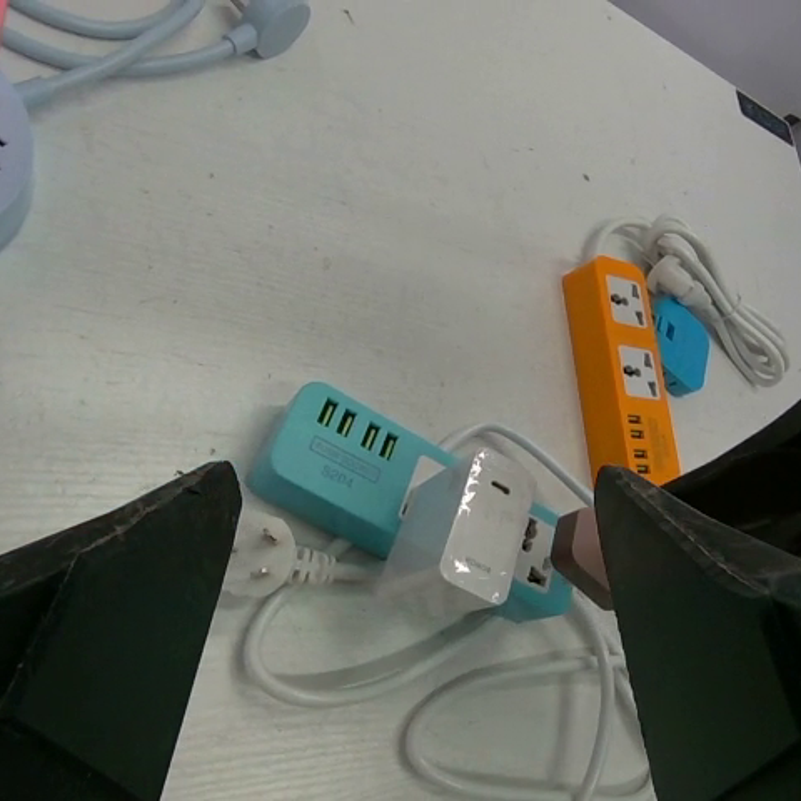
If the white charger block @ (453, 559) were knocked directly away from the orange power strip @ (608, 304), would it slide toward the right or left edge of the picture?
left

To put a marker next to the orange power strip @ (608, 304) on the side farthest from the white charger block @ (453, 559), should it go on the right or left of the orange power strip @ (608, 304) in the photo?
right

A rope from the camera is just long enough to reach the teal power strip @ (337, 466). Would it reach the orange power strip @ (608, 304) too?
no

